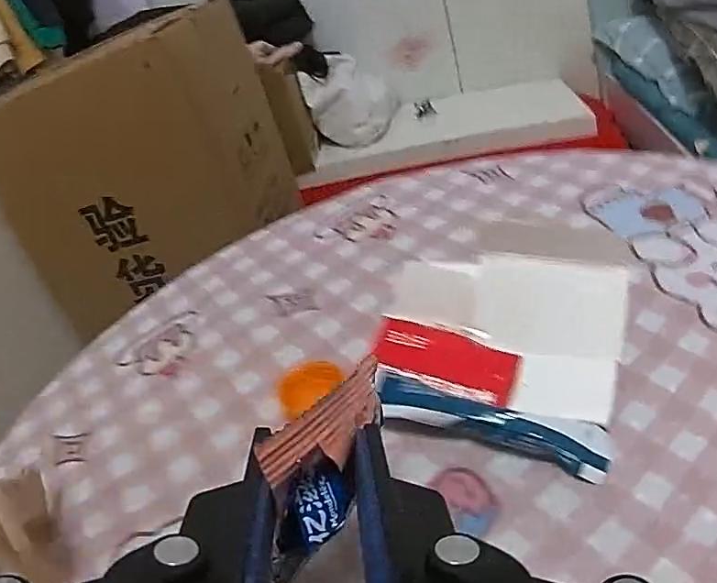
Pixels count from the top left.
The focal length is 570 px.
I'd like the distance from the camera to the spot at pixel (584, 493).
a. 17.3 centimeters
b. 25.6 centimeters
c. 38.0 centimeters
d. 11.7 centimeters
a
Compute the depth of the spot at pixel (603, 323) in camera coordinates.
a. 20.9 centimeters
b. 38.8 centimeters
a
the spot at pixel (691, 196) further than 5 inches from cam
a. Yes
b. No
a
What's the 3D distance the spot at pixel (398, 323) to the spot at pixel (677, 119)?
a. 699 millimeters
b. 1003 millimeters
b
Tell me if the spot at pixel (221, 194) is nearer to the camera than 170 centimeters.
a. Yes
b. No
a
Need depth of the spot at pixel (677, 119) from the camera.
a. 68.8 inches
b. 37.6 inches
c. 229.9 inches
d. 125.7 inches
b
